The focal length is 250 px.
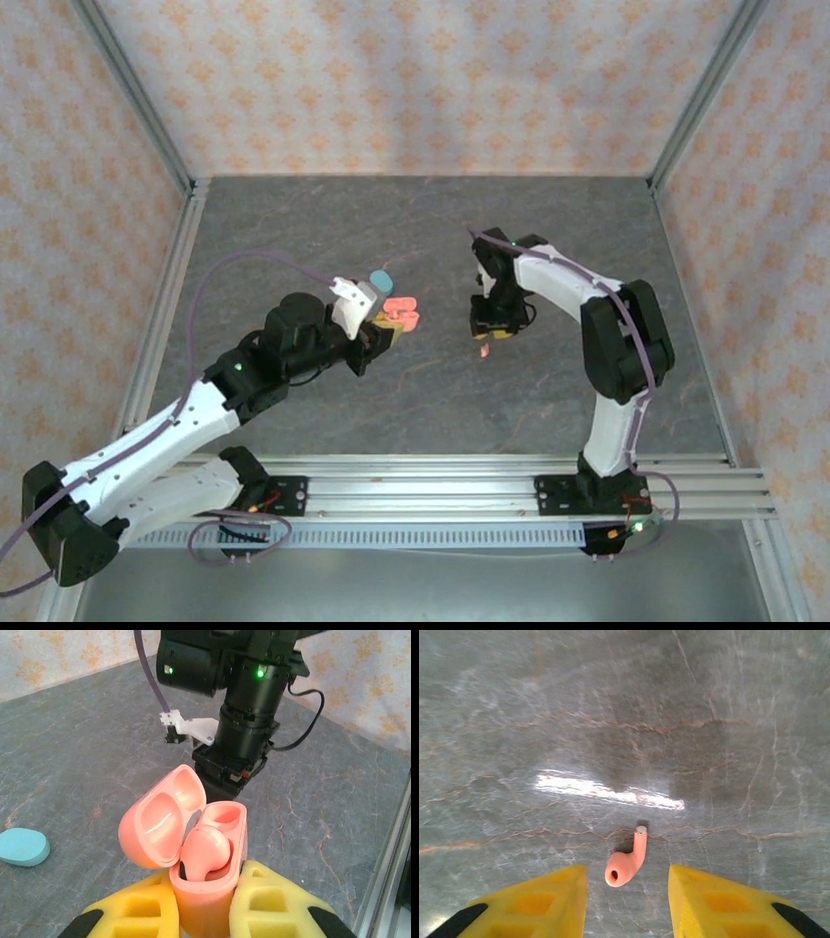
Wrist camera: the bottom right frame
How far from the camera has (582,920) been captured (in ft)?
0.28

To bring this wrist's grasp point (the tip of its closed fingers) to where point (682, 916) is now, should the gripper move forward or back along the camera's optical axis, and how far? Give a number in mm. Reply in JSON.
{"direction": "back", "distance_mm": 20}

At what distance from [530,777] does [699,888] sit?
0.09 meters

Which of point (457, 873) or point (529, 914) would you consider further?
point (457, 873)

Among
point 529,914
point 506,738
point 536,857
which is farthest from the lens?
point 536,857

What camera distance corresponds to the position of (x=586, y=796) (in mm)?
120

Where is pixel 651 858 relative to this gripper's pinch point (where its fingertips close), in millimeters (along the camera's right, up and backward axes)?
(12, -5, -39)

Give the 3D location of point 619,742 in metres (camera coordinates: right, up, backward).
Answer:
(-0.003, 0.016, -0.105)

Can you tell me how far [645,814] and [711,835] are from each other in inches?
1.30

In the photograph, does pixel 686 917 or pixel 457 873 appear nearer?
pixel 686 917

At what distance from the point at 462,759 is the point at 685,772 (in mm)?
106

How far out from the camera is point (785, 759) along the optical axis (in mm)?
97

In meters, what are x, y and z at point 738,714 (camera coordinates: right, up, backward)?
(0.041, 0.025, -0.092)

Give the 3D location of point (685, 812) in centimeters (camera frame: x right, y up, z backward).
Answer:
(2.7, -1.4, -11.6)

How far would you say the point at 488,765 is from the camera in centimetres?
12.0

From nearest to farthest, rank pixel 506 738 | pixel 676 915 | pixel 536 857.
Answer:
pixel 676 915, pixel 506 738, pixel 536 857

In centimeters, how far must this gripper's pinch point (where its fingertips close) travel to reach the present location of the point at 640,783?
4.0

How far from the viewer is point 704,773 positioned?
0.10 metres

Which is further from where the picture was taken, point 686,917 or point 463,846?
point 463,846

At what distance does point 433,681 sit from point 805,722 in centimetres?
14.8

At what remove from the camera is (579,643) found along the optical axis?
8.9cm

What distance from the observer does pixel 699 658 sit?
8.6 cm

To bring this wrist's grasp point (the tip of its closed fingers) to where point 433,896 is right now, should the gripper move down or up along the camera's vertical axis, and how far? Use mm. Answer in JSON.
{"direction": "down", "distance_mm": 49}

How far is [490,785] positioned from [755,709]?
124 millimetres

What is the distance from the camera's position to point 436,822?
14.5cm

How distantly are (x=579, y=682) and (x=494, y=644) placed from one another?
0.04m

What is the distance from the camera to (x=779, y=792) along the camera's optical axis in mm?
104
